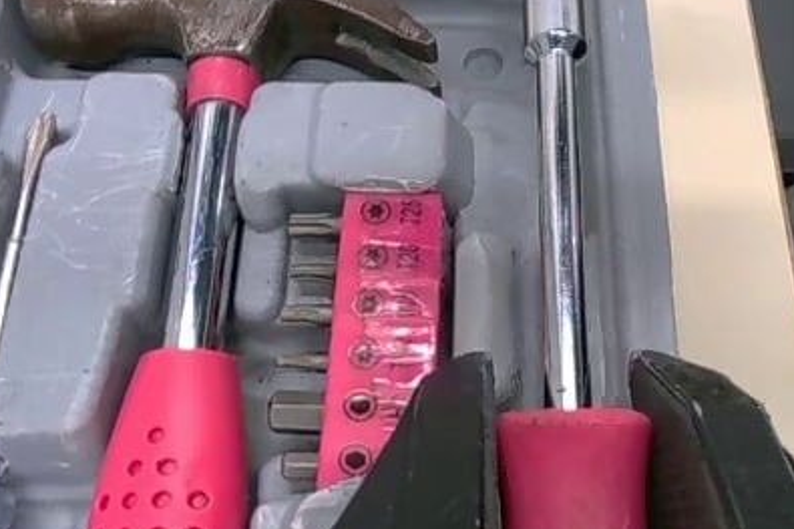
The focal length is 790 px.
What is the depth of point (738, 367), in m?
0.135
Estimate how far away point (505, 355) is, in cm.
11.7
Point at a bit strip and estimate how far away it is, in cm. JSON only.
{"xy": [366, 338], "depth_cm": 11.6}
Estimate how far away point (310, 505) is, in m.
0.106
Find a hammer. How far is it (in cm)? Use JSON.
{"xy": [191, 423], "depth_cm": 10.9}
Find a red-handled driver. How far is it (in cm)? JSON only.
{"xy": [555, 119], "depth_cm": 11.5}
